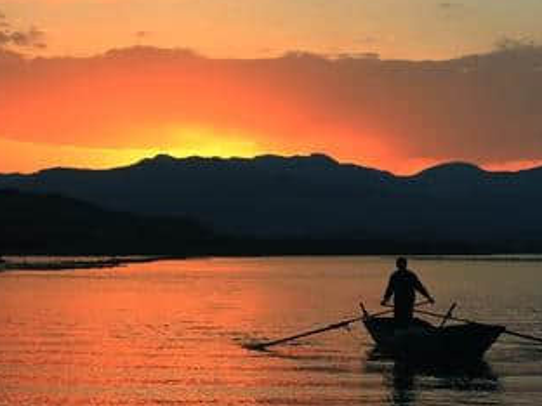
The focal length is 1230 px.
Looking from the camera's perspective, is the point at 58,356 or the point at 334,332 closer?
the point at 58,356

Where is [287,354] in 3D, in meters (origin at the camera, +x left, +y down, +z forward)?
(-0.55, 5.03, 40.62)

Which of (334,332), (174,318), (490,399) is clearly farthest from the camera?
(174,318)

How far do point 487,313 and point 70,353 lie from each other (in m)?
34.7

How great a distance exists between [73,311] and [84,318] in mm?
6681

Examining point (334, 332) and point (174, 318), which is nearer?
point (334, 332)

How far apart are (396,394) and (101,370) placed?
9568mm

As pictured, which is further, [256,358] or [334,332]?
[334,332]

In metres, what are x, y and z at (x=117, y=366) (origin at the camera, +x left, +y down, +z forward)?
(4.43, 4.73, 35.34)

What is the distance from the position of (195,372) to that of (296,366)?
3.56 metres

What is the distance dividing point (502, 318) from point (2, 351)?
102 ft

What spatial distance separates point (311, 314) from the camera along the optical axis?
66.5 metres

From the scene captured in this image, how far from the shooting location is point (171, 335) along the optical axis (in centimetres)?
4852

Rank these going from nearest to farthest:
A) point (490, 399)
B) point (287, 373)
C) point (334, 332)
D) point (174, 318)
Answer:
point (490, 399)
point (287, 373)
point (334, 332)
point (174, 318)

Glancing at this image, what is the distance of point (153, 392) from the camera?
1125 inches

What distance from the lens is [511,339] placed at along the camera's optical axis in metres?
47.3

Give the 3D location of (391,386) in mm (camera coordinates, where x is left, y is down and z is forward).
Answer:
(-2995, 4546, 30428)

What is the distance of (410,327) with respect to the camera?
124 ft

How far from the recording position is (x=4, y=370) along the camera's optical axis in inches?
1346

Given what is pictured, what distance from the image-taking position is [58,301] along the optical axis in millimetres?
79080

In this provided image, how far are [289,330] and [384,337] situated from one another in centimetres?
1490

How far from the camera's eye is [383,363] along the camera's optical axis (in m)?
36.8

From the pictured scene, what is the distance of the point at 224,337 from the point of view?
48297 millimetres
